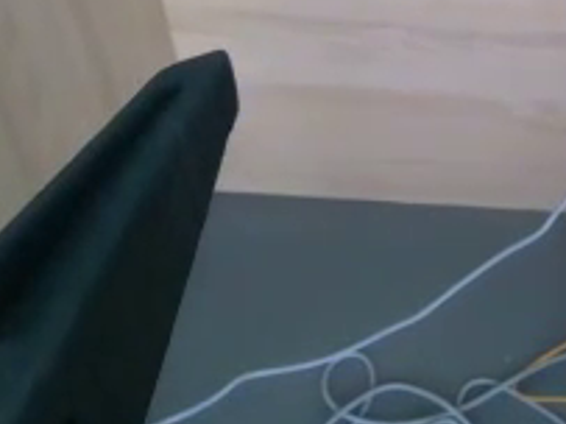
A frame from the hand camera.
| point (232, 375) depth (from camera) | 1151 millimetres |
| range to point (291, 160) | 1227 millimetres |
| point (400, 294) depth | 1172 millimetres |
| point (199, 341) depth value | 1181 millimetres |
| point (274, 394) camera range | 1132 millimetres |
